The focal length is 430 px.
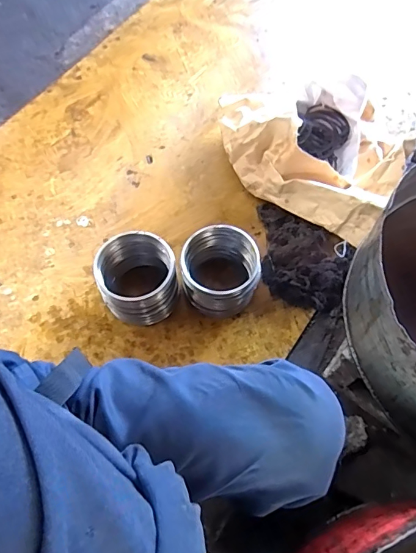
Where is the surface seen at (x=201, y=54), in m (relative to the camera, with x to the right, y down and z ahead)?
(-0.018, -0.673, 1.277)

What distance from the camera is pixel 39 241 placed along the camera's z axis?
3.497 feet

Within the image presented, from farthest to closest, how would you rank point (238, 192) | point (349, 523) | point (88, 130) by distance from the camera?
point (88, 130) > point (238, 192) > point (349, 523)

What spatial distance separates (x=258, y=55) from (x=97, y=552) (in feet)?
4.373

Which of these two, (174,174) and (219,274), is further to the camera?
(174,174)

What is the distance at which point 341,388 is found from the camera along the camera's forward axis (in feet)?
2.776

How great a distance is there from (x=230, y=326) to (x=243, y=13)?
1.027 metres

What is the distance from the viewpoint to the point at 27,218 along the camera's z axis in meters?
1.097

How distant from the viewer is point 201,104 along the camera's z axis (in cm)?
120.4

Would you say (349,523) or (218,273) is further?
(218,273)

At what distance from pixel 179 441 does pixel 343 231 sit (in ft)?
2.160

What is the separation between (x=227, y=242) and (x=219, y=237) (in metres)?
0.020

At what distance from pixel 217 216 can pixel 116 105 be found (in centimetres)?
47.7

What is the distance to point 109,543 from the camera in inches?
9.01

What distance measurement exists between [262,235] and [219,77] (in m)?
0.531

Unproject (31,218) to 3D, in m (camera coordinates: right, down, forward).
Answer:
(-0.449, -0.148, 1.096)

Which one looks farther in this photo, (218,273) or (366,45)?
(366,45)

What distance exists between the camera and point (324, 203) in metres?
0.929

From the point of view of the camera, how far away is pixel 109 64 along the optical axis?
128.7 centimetres

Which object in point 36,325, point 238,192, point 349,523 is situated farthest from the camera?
point 238,192

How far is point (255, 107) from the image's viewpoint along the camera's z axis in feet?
3.411

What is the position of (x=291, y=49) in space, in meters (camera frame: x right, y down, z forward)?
(0.251, -0.686, 1.262)

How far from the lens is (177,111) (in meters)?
1.208
